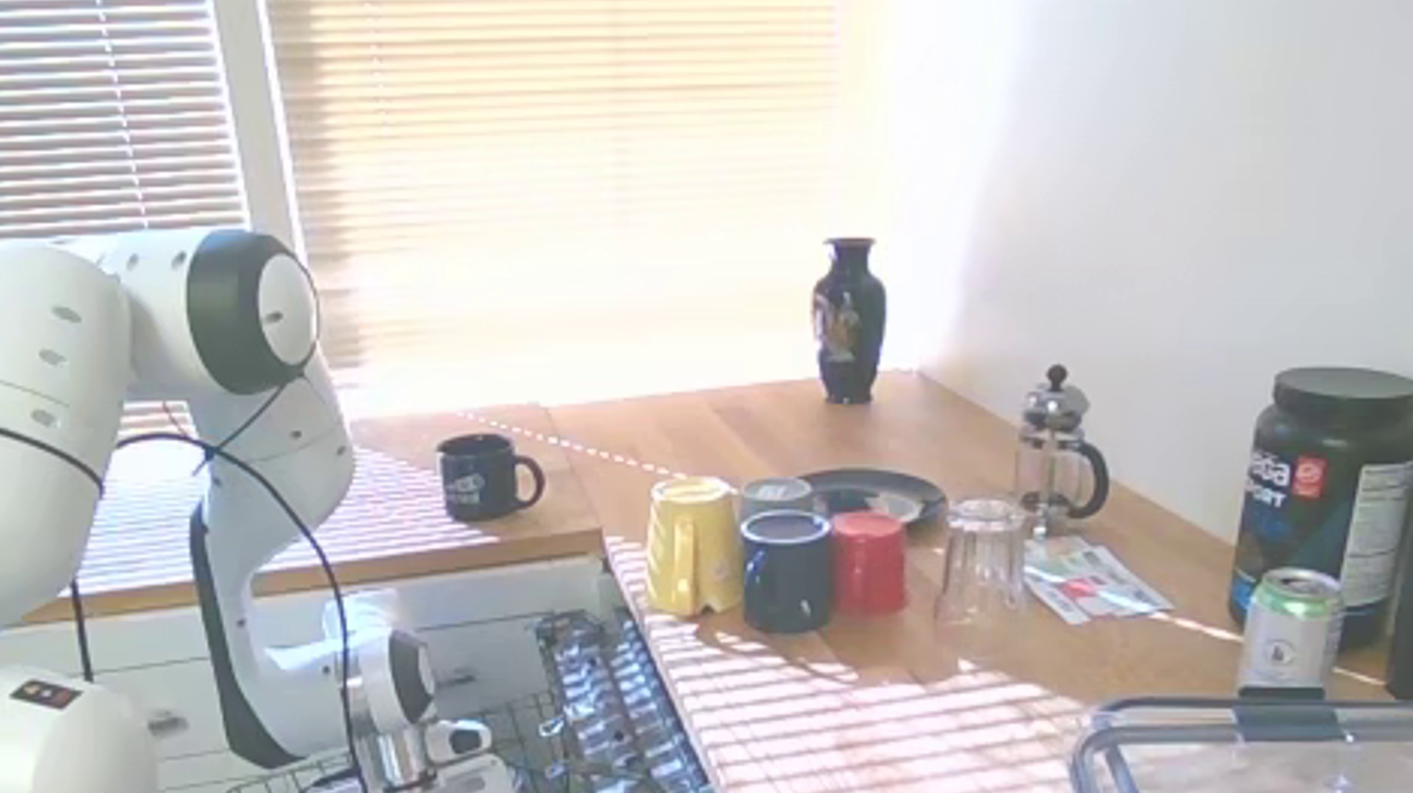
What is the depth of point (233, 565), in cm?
91.4
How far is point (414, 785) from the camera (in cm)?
113.0
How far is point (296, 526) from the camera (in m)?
0.898
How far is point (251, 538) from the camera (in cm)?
89.9
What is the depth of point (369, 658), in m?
1.007
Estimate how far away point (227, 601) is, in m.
0.935
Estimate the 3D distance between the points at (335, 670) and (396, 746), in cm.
12.8
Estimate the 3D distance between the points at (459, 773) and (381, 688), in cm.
18.0
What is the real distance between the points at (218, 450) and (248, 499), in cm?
4.3
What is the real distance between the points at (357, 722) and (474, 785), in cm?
18.2
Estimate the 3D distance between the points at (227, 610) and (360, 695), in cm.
13.2
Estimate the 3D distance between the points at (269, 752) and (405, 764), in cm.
14.0
